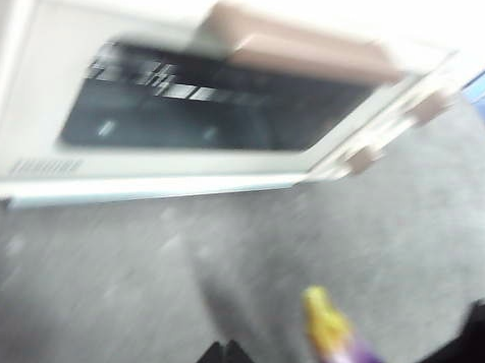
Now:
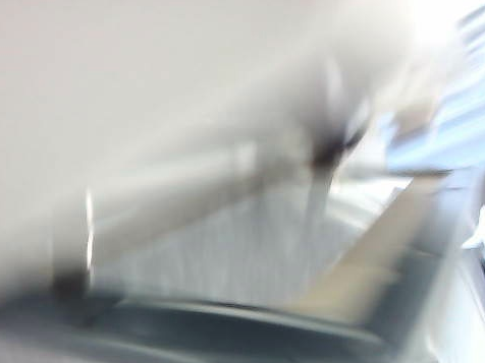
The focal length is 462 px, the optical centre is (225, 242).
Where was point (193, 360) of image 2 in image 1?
moved
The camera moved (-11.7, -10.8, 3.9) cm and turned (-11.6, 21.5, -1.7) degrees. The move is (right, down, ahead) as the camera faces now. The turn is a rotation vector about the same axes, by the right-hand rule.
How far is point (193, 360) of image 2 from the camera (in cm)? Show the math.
Same point in image 1: it moved, so can't triangulate
Depth ~ 11.2 cm
